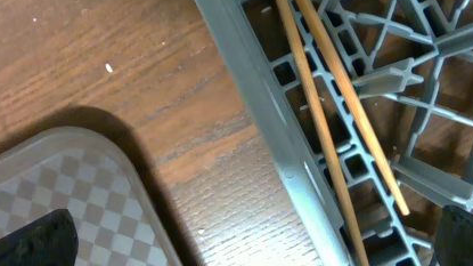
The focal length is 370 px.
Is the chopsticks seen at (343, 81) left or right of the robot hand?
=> right
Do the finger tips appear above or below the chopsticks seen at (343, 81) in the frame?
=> below
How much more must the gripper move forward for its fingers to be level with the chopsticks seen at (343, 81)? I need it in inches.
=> 5 inches
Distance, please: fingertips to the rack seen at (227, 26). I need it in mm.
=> 79 millimetres
